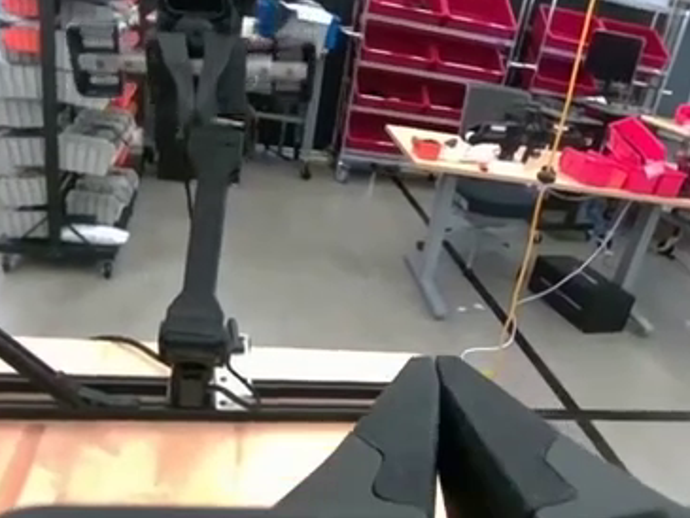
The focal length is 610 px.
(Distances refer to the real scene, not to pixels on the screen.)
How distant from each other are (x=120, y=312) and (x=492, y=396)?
256.6cm

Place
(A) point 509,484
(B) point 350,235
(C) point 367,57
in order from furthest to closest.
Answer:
(C) point 367,57
(B) point 350,235
(A) point 509,484

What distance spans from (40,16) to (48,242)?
89.9 centimetres

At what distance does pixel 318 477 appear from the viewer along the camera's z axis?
62 mm

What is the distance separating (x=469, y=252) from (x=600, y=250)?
0.74 m

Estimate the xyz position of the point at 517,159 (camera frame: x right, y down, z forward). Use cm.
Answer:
(78.2, -44.9, 275.9)

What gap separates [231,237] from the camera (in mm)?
3382

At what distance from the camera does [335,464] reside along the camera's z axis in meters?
0.07

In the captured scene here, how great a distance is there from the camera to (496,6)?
14.026 feet

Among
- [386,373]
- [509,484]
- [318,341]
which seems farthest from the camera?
[318,341]

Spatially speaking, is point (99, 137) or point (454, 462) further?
point (99, 137)

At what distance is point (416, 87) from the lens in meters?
4.38

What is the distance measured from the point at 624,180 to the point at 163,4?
8.692ft

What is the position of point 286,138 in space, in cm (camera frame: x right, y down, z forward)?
(-43.6, -90.1, 466.6)

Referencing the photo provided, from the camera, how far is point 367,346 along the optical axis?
2.60 meters

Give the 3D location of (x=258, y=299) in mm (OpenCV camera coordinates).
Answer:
(-393, 187, 2809)

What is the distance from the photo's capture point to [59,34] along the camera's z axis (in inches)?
92.49

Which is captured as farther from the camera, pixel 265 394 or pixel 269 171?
pixel 269 171

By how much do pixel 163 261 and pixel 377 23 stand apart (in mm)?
2281

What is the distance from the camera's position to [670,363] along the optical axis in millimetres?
2857

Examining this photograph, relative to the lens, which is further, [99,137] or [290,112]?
[290,112]

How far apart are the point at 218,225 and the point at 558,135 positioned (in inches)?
89.47

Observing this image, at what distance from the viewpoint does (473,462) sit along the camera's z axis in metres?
0.08
